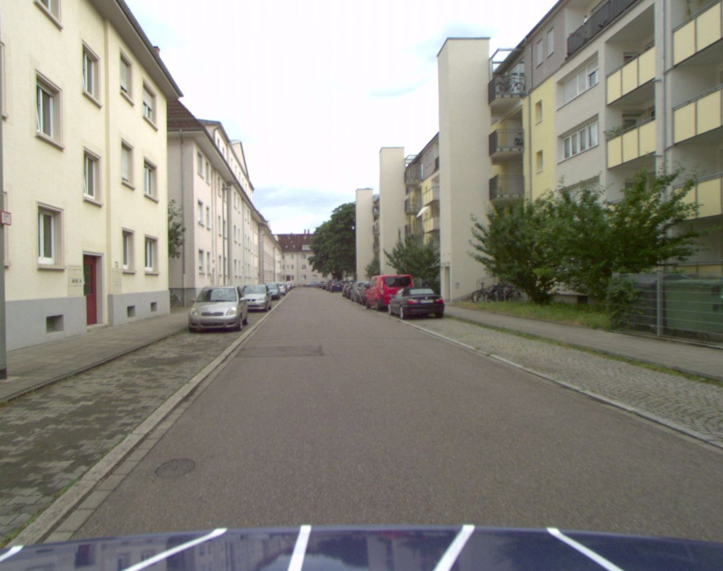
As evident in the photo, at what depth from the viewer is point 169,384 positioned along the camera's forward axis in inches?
304

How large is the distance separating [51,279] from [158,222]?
9.09 meters

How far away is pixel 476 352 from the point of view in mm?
11729

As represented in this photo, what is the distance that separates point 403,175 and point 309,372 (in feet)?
157

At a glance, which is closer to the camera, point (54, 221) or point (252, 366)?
point (252, 366)

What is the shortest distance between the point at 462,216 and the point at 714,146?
13.4 meters

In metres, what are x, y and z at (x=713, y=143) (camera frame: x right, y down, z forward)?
(12.03, -4.92, 18.25)

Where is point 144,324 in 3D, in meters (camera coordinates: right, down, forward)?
(-7.99, 1.43, 16.74)

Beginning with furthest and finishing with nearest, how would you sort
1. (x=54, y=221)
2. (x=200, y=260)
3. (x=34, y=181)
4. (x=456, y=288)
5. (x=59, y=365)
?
(x=456, y=288) > (x=200, y=260) > (x=54, y=221) > (x=34, y=181) > (x=59, y=365)

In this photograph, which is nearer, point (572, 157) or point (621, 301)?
point (621, 301)

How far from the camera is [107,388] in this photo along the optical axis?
744cm

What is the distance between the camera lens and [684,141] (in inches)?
714

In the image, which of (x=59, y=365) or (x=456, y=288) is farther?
(x=456, y=288)

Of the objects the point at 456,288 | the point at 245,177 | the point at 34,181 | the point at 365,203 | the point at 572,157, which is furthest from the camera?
the point at 365,203

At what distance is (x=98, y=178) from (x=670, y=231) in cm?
1968

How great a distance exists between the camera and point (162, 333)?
14583mm

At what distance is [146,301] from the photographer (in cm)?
1773

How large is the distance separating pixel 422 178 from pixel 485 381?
1943 inches

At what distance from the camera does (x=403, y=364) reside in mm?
9754

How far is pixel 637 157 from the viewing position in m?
20.5

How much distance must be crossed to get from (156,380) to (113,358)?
2.66 metres

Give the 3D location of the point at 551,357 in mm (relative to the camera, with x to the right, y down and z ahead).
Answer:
(4067, 1576, 11123)

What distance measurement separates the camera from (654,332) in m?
12.2
